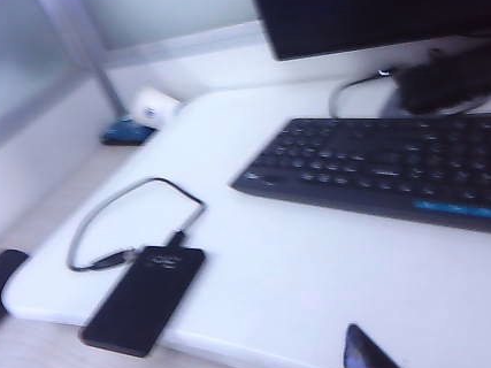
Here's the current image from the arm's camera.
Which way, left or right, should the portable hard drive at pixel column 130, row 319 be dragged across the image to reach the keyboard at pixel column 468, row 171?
right

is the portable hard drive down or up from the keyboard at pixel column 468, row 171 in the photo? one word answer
down

